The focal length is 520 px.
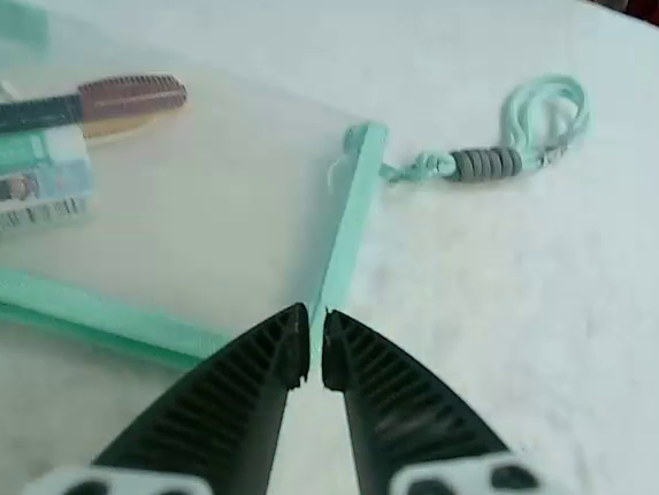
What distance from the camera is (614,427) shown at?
229 mm

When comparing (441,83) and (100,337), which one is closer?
(100,337)

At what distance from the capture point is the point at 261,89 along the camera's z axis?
288 mm

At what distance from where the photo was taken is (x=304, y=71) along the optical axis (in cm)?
30.2

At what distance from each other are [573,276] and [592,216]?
47mm

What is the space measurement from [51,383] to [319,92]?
19.5 centimetres

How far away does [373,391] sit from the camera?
0.342 feet

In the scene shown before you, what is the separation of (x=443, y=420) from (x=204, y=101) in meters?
0.230

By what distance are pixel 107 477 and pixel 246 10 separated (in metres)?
0.300

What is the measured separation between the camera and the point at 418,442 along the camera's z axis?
3.48 inches

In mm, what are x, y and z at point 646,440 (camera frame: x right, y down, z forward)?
(143, 87, 229)

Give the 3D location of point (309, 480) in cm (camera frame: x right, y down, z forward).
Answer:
(-0.7, 8.7, 19.5)

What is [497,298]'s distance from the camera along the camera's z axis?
25.1 centimetres

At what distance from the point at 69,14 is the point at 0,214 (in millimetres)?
138

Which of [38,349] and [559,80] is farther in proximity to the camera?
[559,80]

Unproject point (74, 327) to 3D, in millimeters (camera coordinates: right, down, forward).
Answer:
(-97, 30, 203)

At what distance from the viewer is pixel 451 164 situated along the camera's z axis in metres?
0.276

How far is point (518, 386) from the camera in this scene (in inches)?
9.04

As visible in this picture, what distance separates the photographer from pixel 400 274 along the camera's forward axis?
0.246 m

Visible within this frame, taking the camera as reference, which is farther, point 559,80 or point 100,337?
point 559,80

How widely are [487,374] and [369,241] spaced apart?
0.268 ft
